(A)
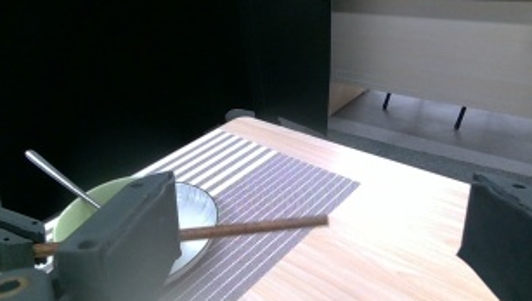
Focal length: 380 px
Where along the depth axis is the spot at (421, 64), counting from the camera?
Around 5 feet.
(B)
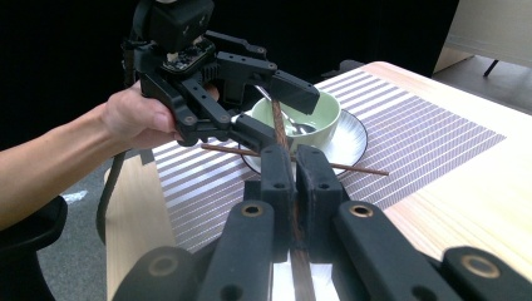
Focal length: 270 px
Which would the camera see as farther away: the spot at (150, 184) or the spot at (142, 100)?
The spot at (150, 184) is farther.
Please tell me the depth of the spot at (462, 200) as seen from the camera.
Estimated at 1 foot.
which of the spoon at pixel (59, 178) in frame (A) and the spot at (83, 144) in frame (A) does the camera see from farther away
The spot at (83, 144) in frame (A) is further.
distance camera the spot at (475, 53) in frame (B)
It's about 5 feet away.
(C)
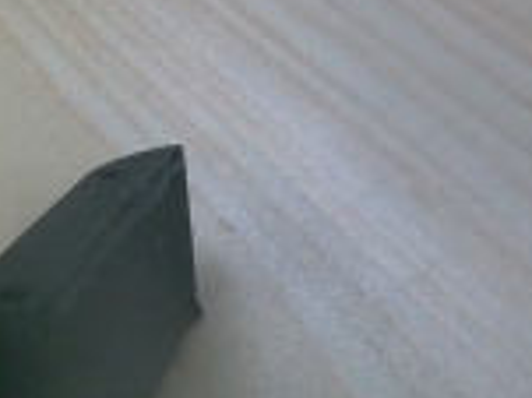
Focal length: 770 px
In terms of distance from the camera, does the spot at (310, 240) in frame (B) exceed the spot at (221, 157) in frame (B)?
no
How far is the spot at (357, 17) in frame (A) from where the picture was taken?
5 feet or so.
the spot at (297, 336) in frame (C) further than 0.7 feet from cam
no
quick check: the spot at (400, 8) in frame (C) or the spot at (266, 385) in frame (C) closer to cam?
Closer: the spot at (266, 385) in frame (C)
